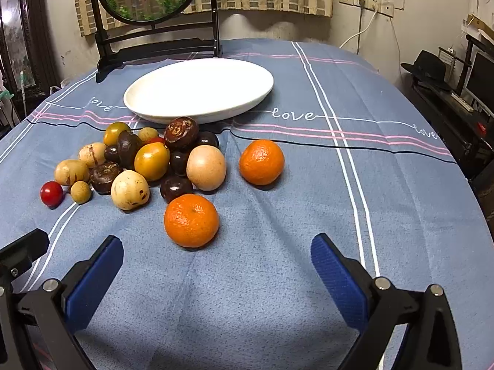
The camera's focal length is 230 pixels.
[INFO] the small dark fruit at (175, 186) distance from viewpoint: 21.1 cm.
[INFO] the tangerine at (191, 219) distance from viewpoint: 16.9 cm.
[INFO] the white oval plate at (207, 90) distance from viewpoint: 38.9 cm.
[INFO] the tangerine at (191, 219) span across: 4.4 cm.
